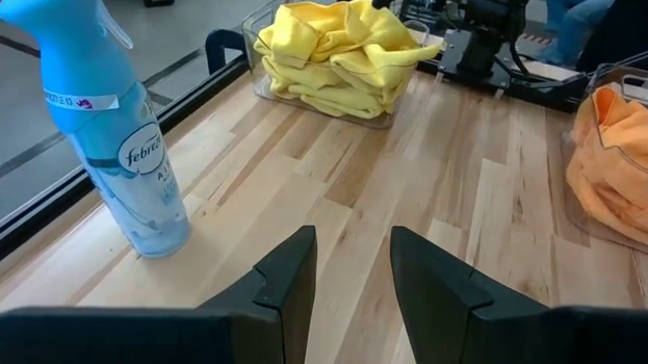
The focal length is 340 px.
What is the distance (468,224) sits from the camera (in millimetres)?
390

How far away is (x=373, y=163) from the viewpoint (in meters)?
0.45

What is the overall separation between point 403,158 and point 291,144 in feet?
0.51

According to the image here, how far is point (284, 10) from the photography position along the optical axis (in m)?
0.46

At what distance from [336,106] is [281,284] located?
45.8cm

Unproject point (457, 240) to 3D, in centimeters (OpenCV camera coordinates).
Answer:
(14.8, 6.5, 37.2)

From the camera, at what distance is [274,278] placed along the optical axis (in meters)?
0.07

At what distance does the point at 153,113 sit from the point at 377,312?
0.827 ft

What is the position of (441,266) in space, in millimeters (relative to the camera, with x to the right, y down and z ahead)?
(26, 19, 75)

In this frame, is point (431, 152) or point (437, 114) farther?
point (437, 114)

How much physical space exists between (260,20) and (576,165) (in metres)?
0.49

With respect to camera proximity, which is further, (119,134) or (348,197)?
(348,197)

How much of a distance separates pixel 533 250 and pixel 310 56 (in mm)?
370

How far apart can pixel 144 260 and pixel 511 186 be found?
0.44 m

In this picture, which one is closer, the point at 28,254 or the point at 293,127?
the point at 28,254

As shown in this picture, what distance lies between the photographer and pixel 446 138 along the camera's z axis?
0.50 meters

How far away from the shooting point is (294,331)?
0.232 feet

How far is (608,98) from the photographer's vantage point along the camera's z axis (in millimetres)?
430

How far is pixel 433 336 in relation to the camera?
73 millimetres

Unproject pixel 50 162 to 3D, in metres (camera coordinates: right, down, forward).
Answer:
(-1.287, -0.091, 1.579)

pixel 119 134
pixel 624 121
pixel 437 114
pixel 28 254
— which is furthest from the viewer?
pixel 437 114

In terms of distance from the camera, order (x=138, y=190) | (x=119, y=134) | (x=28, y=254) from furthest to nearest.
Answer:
(x=28, y=254), (x=138, y=190), (x=119, y=134)

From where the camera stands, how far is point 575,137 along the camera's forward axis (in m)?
0.47
